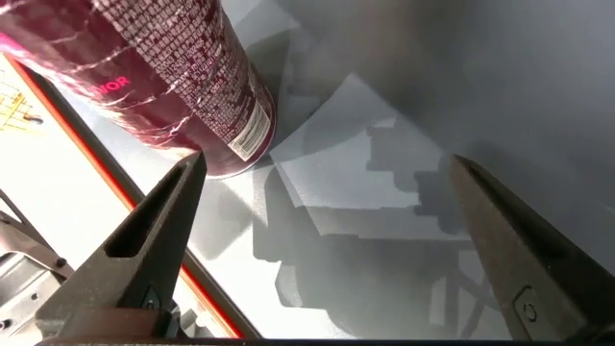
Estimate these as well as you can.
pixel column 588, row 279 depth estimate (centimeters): 7.0
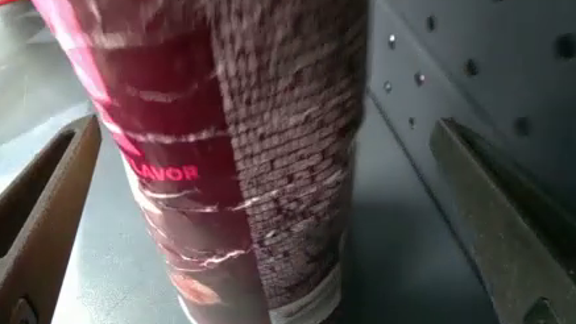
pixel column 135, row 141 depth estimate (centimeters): 7.8
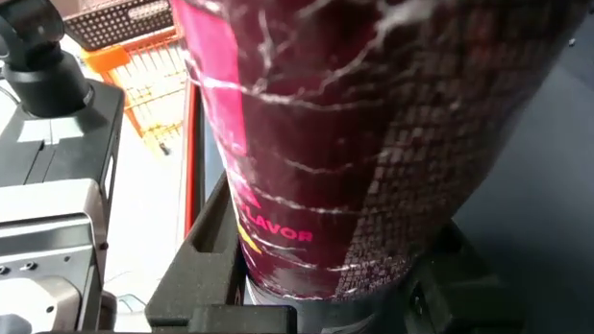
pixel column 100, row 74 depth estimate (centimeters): 66.4
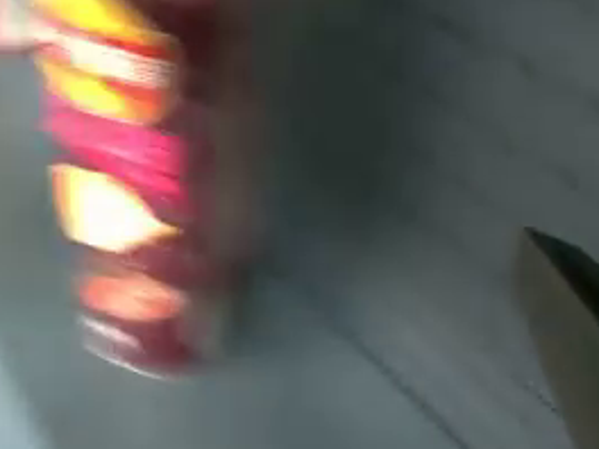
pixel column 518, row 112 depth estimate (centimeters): 26.0
